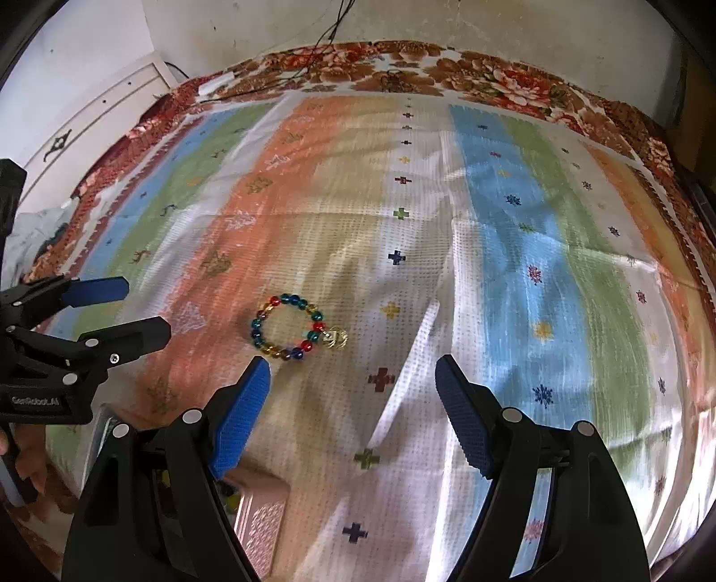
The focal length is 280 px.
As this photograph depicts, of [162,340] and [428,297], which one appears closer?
[162,340]

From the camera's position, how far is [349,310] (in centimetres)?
22.7

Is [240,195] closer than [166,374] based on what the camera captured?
No

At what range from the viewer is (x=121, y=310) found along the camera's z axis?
9.41 inches

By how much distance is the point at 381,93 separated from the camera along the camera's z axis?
500mm

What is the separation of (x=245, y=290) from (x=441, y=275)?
7.17 inches

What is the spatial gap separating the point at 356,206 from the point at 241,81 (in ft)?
2.565

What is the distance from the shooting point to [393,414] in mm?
176

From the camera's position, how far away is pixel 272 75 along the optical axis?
2.055 feet

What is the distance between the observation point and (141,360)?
0.682 ft

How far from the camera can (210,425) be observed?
0.231 ft

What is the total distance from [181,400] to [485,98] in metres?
0.798

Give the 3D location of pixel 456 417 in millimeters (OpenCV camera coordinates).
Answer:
(37, 47, 91)

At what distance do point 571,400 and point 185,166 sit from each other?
0.642 m

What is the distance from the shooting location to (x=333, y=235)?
0.896 ft

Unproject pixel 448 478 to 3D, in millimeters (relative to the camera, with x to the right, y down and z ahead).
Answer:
(61, 125, 147)

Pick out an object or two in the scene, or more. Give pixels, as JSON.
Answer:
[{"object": "bracelet", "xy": [289, 327]}]

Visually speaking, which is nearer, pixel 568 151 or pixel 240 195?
pixel 240 195
